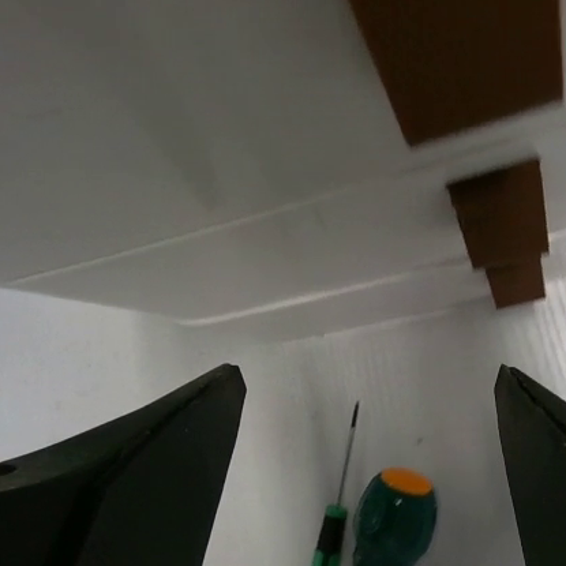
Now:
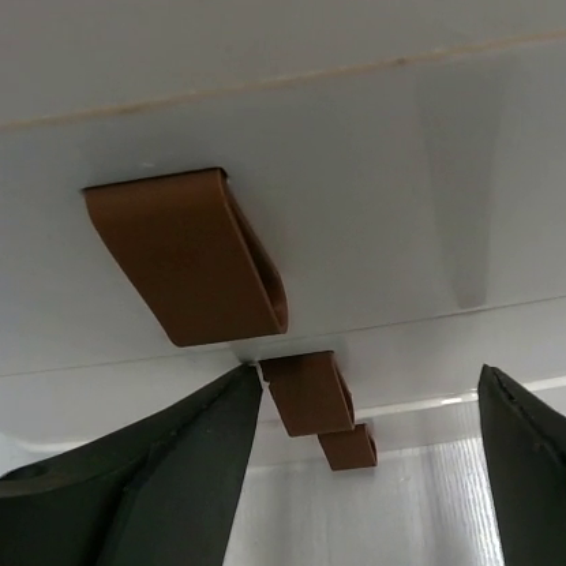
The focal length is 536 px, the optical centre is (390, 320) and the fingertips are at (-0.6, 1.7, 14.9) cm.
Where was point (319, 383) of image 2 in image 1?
[517, 205]
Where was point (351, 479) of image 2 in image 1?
[513, 316]
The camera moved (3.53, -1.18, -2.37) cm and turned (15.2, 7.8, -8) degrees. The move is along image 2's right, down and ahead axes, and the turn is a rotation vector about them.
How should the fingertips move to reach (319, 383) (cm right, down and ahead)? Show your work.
Match in image 1: (517, 205)
Lens distortion: small
Without the rotation = (517, 205) rotated by (-15.2, -7.8, 8) degrees = (445, 363)
Disparity in x = 445 - 319 = 126 px
Pixels from centre = 445 - 390 = 55 px
Depth = (focal length * move right - pixels from centre * move ahead) / disparity = (536 * 3.53 - 55 * (-2.37)) / 126 = (1892.08 - (-130.35)) / 126 = 2022.43 / 126 = 16.1 cm
Right of the camera = (x - centre x) * depth / focal length = (319 - 390) * 16.1 / 536 = -2.1 cm
Down from the camera = (y - centre y) * depth / focal length = (383 - 320) * 16.1 / 536 = 1.9 cm
From the fingertips = (right, down, depth) - fingertips = (-2.1, 1.9, 16.1) - (-0.6, 1.7, 14.9) = (-1.5, 0.2, 1.2) cm
If I closed now, would that point be between the fingertips? yes
